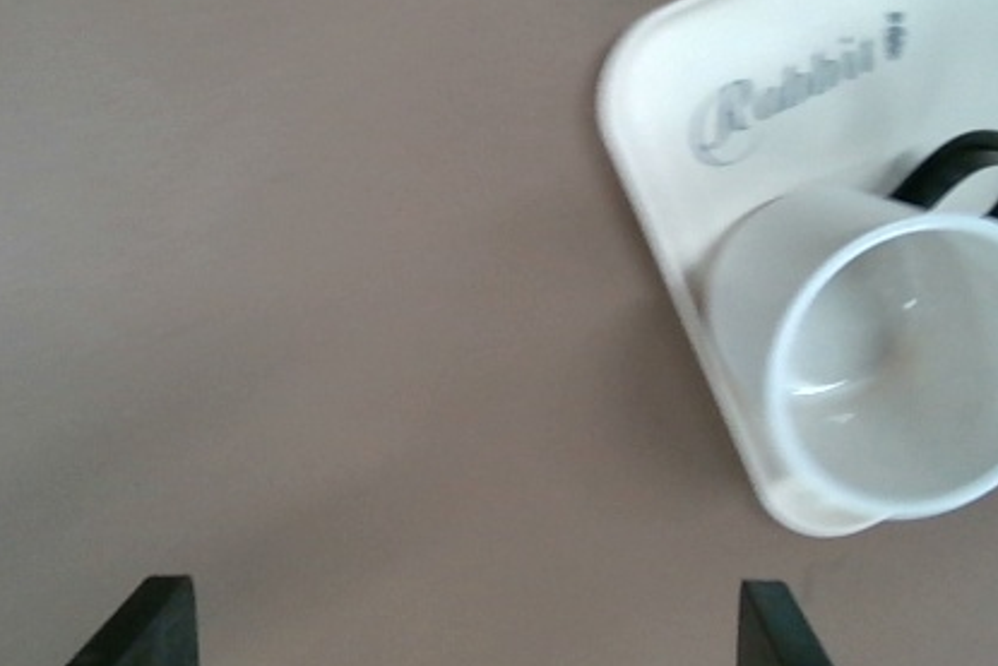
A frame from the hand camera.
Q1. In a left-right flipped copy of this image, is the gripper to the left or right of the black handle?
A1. Right.

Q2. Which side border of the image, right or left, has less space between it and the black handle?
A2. Right.

